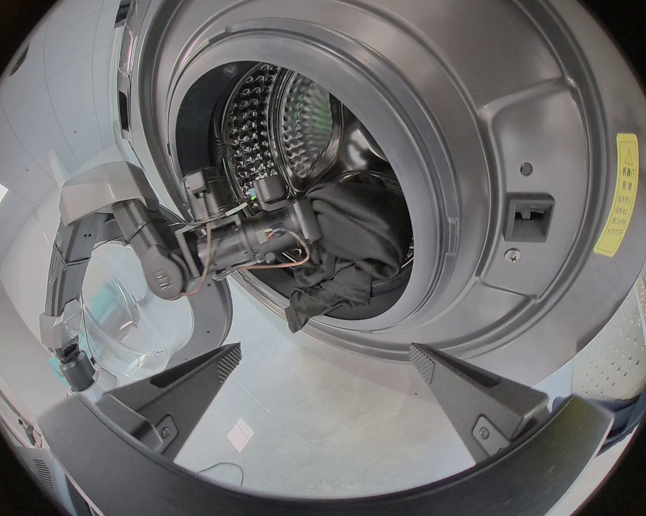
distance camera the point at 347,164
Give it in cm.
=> 36.2
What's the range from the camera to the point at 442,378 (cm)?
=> 6.3
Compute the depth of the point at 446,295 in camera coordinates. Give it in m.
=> 0.102
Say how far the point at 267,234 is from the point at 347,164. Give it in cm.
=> 27.1
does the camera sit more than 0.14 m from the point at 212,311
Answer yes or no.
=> Yes.
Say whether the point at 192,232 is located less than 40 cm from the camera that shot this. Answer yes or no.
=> Yes.
